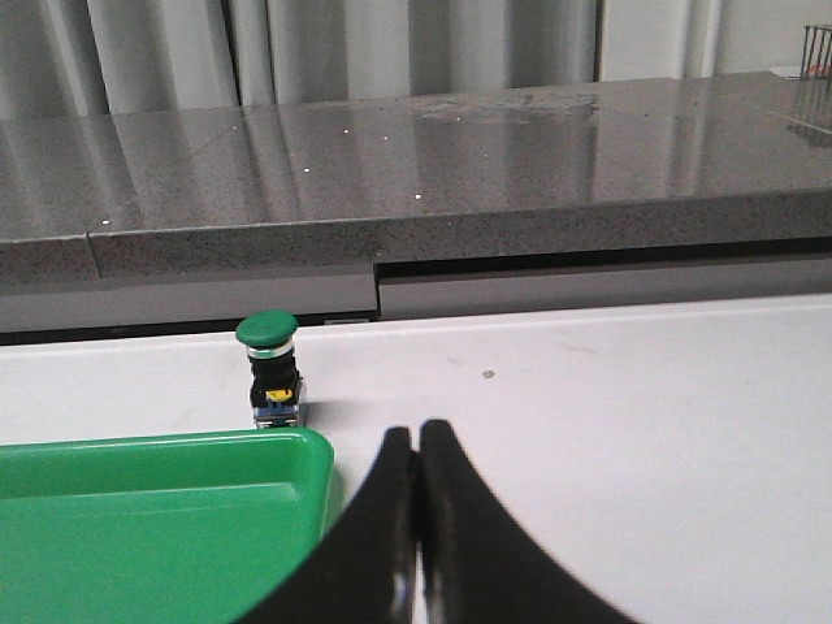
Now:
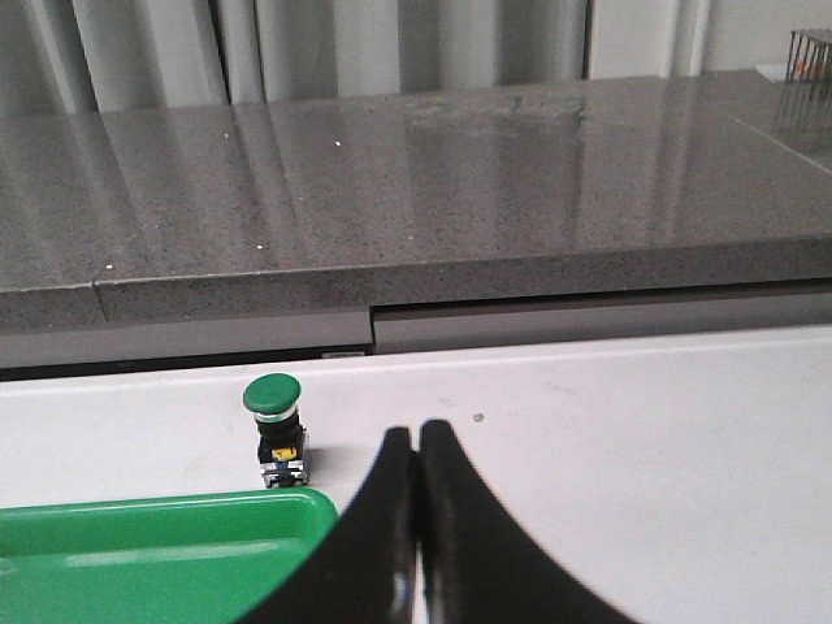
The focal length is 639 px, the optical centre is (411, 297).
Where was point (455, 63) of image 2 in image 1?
[465, 67]
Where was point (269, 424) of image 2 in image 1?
[263, 360]
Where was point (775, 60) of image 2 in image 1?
[789, 63]
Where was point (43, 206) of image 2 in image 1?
[45, 180]
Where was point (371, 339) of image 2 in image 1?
[375, 306]
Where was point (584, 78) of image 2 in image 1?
[595, 81]
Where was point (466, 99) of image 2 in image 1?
[476, 98]
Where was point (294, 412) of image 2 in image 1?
[290, 350]
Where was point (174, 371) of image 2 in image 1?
[170, 336]
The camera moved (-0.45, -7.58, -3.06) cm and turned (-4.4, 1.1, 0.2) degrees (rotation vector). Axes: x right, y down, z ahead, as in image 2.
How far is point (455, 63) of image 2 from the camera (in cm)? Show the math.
In image 1: (465, 67)
Lens distortion: small
Corrected for the turn = (465, 67) rotated by (4.4, -1.1, -0.2) degrees = (453, 10)
Disparity in y = 10 - 63 = -53 px
Pixels from centre = 10 - 297 = -287 px
Depth = (focal length * move down - pixels from centre * move ahead) / disparity = (639 * (-7.58) - (-287) * (-3.06)) / (-53) = (-4843.62 - 878.22) / (-53) = -5721.84 / (-53) = 108.0 cm
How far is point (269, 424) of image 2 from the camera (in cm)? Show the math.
In image 1: (263, 360)
Lens distortion: small
Corrected for the turn = (263, 360) rotated by (4.4, -1.1, -0.2) degrees = (251, 311)
Disparity in y = 311 - 424 = -113 px
Pixels from centre = 311 - 297 = 14 px
Depth = (focal length * move down - pixels from centre * move ahead) / disparity = (639 * (-7.58) - 14 * (-3.06)) / (-113) = (-4843.62 - (-42.84)) / (-113) = -4800.78 / (-113) = 42.5 cm
